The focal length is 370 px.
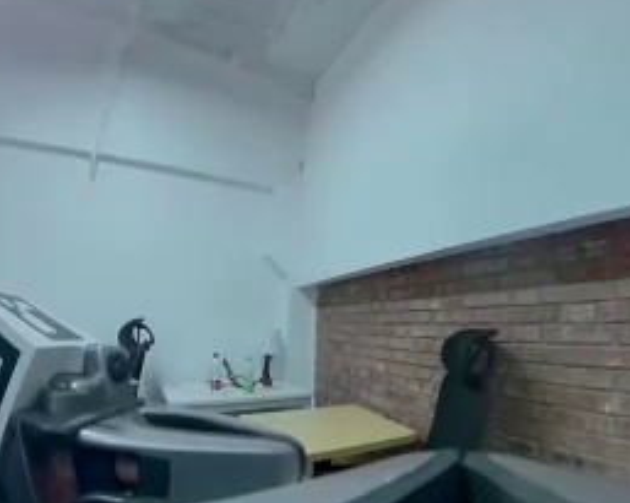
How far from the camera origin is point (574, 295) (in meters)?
0.79

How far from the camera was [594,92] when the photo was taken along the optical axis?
68.1 cm

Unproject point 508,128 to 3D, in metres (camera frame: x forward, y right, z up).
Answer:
(0.943, 0.525, 0.369)

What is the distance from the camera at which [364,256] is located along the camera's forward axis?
65.32 inches

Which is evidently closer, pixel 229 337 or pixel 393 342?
pixel 393 342

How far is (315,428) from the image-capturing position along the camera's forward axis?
140.5cm

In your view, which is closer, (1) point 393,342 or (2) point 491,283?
(2) point 491,283

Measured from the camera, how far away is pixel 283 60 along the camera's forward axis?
2.75m

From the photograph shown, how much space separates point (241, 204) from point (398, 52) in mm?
1353

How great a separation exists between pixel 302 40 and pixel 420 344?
2.19 m

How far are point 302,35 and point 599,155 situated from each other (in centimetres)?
232.3

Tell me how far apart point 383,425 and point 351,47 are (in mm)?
2248

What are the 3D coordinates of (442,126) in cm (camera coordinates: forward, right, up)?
(125.3, 42.5, 45.7)

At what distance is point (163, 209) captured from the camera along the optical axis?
7.690ft

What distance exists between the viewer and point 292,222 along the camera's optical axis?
2676 mm

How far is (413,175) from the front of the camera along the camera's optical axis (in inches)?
54.53

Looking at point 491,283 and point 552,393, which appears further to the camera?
point 491,283

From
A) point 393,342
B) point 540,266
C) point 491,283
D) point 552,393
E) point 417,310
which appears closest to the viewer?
point 552,393

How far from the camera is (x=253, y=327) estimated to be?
7.955 feet

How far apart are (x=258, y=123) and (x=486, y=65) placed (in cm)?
188.9

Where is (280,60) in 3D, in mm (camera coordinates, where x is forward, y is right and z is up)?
(2763, -323, 1389)

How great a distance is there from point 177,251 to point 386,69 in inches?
60.28

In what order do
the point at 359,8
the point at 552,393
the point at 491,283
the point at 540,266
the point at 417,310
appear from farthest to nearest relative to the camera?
the point at 359,8 → the point at 417,310 → the point at 491,283 → the point at 540,266 → the point at 552,393
